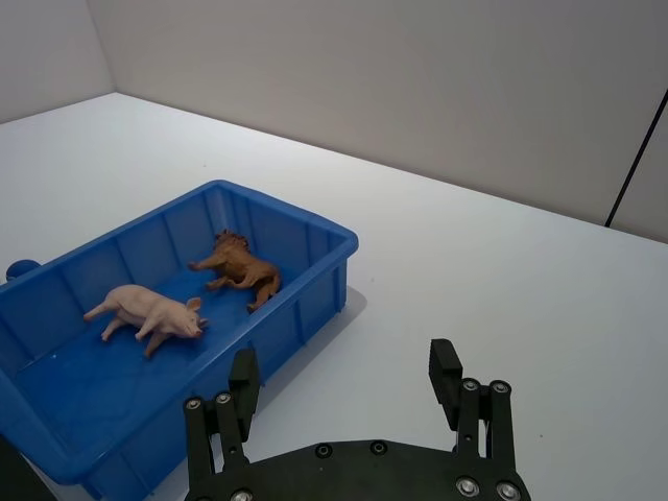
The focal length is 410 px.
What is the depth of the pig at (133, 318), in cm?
34.4
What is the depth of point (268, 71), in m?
0.63
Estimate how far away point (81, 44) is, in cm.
81.5
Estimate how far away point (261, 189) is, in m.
0.54
